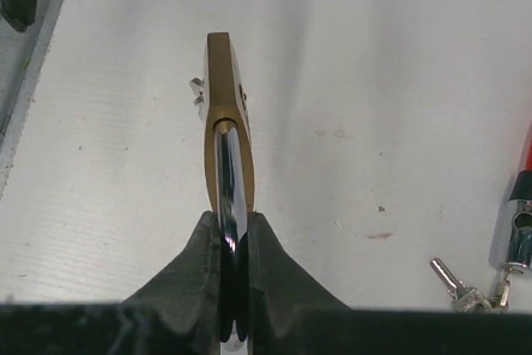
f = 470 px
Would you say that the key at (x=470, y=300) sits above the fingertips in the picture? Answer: No.
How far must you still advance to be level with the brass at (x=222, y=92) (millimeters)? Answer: The brass at (x=222, y=92): 38 millimeters.
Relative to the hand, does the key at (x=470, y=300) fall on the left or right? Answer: For the key at (x=470, y=300), it's right.
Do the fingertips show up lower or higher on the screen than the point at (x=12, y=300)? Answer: In the photo, the fingertips appear higher than the point at (x=12, y=300).
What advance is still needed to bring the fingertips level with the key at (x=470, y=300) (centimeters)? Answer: 3.0 centimeters more.
